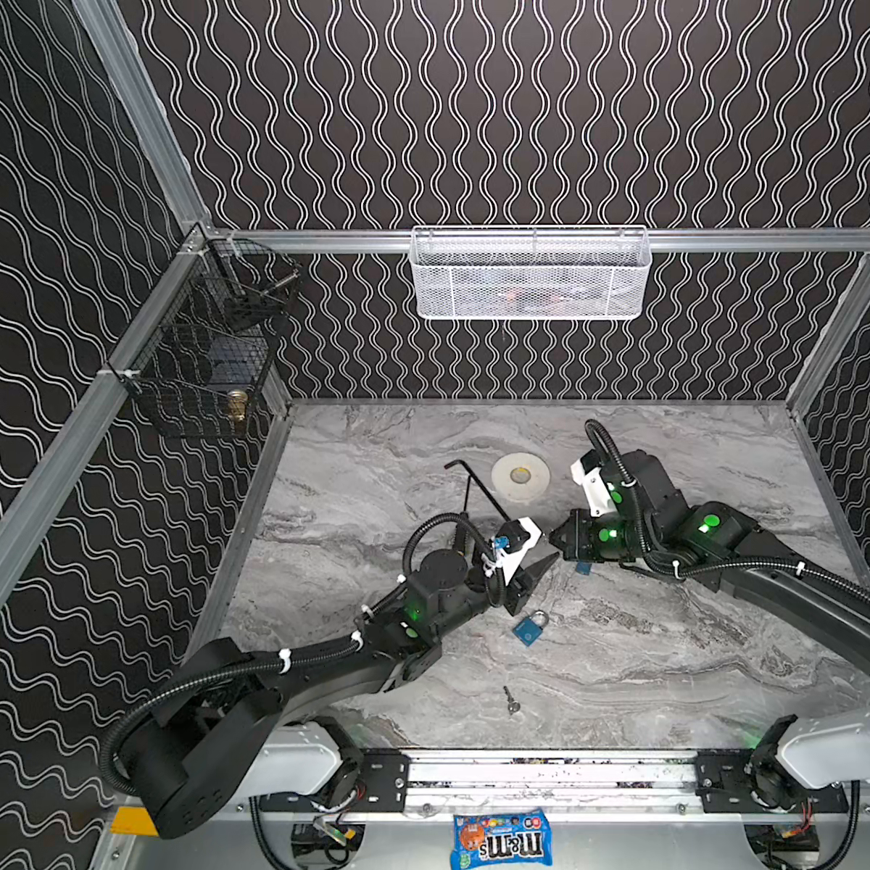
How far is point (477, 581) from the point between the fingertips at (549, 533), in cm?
13.4
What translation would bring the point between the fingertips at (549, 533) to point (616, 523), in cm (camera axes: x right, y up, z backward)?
7.2, 2.9, 12.1
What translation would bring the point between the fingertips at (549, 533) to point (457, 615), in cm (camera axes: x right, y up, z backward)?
-12.3, -8.9, 9.5
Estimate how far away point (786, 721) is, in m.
0.68
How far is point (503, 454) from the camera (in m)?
1.12
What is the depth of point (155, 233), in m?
0.84
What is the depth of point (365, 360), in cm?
118.6
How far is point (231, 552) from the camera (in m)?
1.04
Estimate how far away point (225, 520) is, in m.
1.04
